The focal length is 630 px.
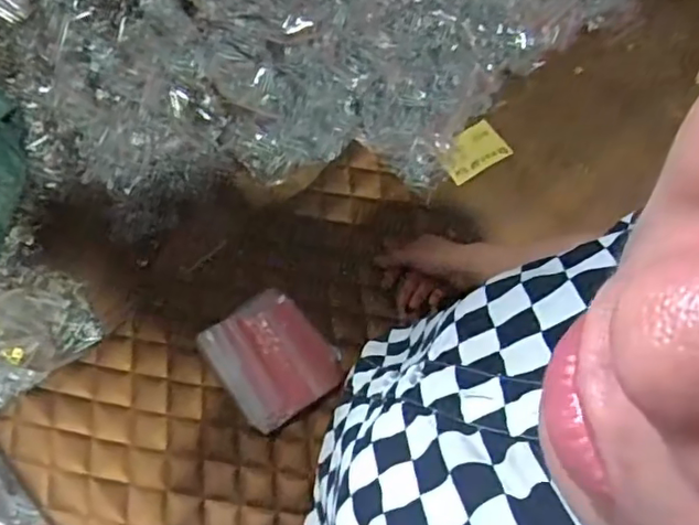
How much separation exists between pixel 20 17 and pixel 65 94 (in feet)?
0.355

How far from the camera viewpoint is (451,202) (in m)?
0.858

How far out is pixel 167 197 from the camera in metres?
0.831

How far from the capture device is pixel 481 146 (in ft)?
2.942

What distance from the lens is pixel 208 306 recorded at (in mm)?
805

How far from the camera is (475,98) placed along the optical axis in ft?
2.970

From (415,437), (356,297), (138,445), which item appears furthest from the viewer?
(356,297)

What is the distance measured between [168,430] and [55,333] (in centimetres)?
18.3

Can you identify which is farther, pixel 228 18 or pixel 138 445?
pixel 228 18

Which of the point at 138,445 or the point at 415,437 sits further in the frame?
the point at 138,445

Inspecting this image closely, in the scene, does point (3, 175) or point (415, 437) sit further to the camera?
point (3, 175)

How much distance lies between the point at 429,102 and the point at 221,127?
0.285 m

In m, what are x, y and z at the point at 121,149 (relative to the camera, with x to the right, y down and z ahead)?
(-0.303, -0.150, 0.844)

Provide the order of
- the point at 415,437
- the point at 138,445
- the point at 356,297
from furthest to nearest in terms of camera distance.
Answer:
the point at 356,297
the point at 138,445
the point at 415,437

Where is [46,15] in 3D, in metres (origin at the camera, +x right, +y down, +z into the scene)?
(-0.394, -0.321, 0.827)

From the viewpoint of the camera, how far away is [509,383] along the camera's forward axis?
325 mm

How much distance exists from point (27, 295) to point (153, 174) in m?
0.213

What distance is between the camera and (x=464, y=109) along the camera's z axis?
902 mm

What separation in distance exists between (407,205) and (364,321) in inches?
6.75

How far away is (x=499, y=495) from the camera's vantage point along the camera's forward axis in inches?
10.38

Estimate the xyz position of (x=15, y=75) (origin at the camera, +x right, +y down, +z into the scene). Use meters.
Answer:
(-0.437, -0.245, 0.831)

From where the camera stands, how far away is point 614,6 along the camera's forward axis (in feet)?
3.355

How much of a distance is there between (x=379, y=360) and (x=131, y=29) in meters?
0.585
